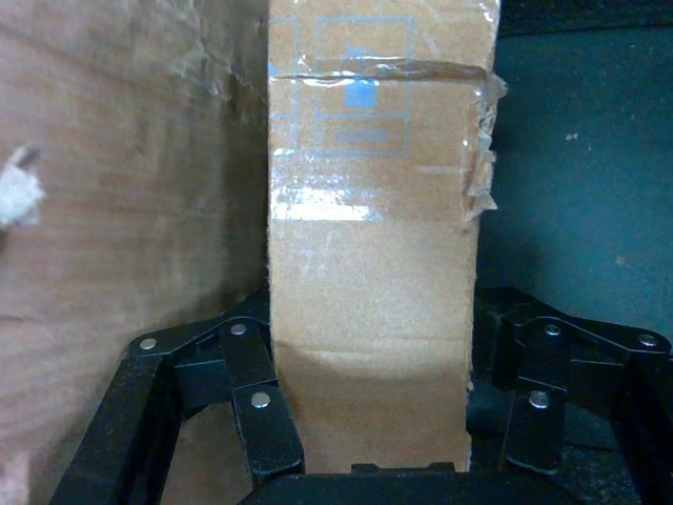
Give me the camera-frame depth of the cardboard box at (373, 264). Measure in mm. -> Around 114 millimetres.
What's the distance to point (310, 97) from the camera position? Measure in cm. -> Looks like 11.1 centimetres.
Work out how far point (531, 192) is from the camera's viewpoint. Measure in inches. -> Its depth is about 8.4 inches.
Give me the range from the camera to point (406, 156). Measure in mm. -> It's 110 millimetres away.
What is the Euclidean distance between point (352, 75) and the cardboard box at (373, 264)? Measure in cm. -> 4.6 centimetres or so.
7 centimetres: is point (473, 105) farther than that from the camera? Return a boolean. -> True
